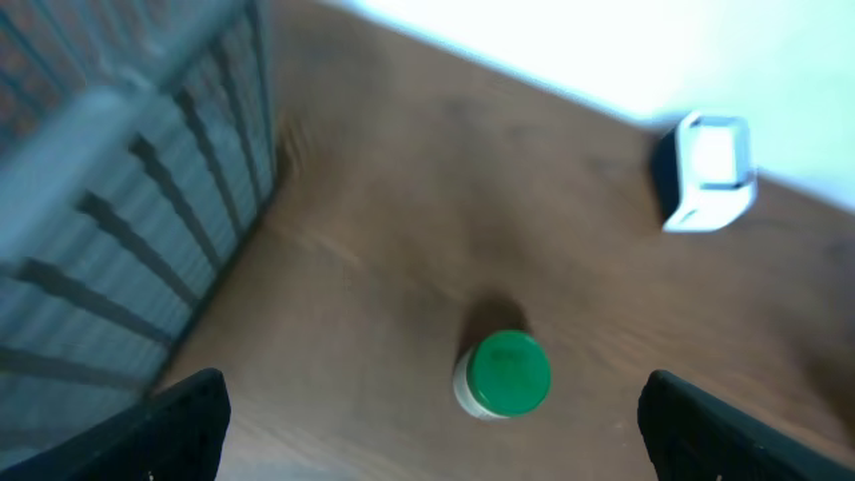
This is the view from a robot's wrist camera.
- fingers to the round container at x=502, y=378 how far
Answer in mm. Just the number.
= 271
